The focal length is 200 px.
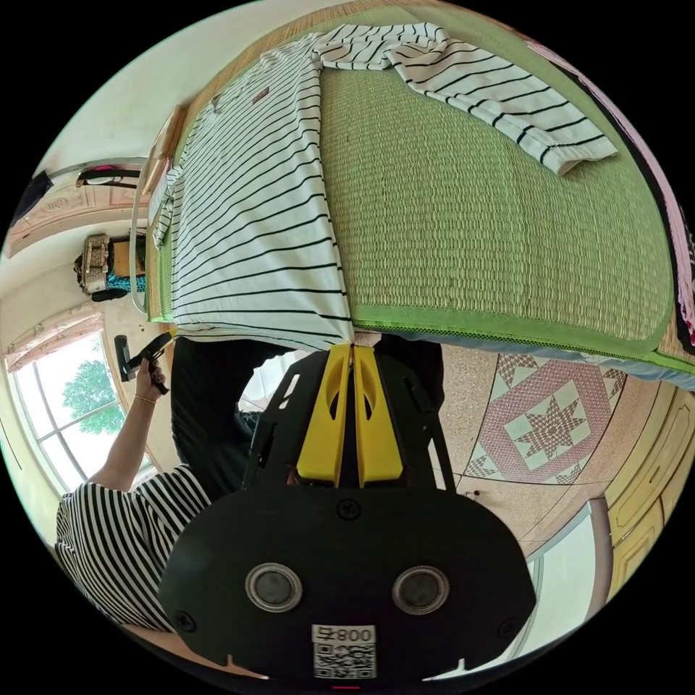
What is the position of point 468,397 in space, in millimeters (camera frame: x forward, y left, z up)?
(642, -418, -163)

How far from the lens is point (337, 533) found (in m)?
0.039

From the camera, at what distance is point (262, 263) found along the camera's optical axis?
0.205 metres

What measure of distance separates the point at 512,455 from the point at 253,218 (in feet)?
3.368

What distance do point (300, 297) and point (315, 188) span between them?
0.106 m

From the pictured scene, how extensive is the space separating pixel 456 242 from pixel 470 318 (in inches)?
2.20

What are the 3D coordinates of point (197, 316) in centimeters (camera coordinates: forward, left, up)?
(30.9, 28.4, 6.6)

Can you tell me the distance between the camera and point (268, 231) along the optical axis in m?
0.192

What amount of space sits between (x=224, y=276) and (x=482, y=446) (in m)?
0.939

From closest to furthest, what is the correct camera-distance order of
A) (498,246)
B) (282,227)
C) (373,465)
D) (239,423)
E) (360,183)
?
1. (373,465)
2. (498,246)
3. (360,183)
4. (282,227)
5. (239,423)

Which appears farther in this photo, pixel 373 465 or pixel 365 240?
pixel 365 240

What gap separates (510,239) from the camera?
0.329 ft

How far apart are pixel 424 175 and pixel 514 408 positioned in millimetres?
758

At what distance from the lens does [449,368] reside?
25.83 inches

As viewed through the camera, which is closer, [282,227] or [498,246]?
[498,246]

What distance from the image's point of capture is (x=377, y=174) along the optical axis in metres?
0.132

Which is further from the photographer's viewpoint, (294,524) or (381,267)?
(381,267)

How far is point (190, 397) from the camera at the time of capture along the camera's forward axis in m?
0.360

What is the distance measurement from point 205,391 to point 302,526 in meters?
0.448

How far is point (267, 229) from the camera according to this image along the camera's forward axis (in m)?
0.193

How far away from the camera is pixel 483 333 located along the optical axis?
0.127m

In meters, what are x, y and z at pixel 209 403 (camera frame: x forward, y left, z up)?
(0.364, 0.302, -0.110)

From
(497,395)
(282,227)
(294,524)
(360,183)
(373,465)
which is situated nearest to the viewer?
(294,524)
